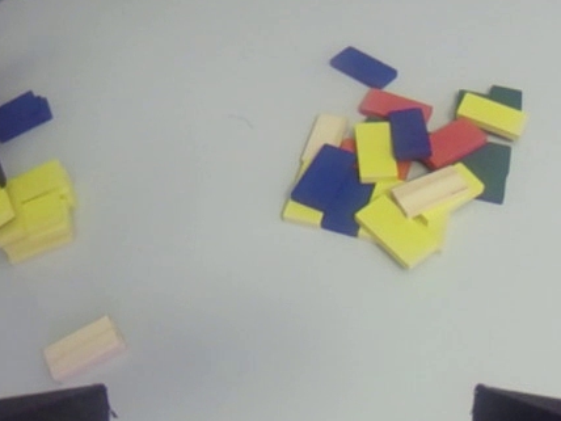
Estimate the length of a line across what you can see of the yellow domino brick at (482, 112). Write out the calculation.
Actual size ≈ 4.1 cm
Opposite edges: (459, 103), (522, 128)
Size in the image = sqrt((522 - 459)^2 + (128 - 103)^2) = 68 px
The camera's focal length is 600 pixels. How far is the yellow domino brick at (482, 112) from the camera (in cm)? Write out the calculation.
Distance = focal length * actual size / size in the image = 600 * 4.1 / 68 = 36.2 cm
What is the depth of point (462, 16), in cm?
42.3
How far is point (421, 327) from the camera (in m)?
0.290
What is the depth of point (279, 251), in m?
0.319
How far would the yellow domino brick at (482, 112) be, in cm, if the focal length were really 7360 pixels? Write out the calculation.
Distance = focal length * actual size / size in the image = 7360 * 4.1 / 68 = 443.8 cm
